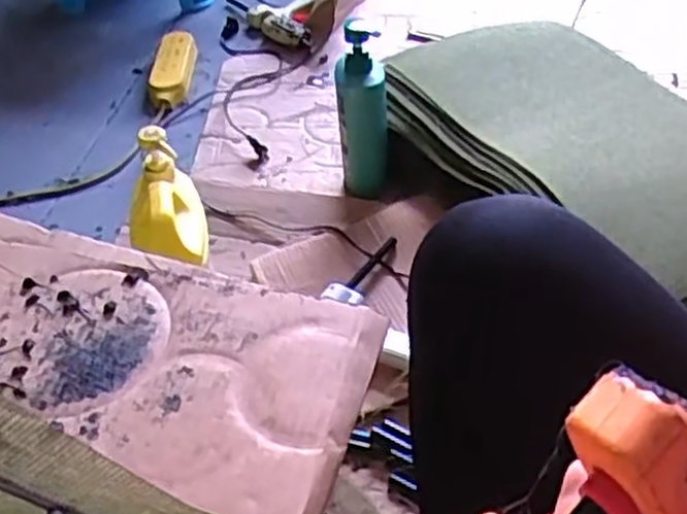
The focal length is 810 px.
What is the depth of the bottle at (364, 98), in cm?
108.8
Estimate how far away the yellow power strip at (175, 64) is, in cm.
136.3
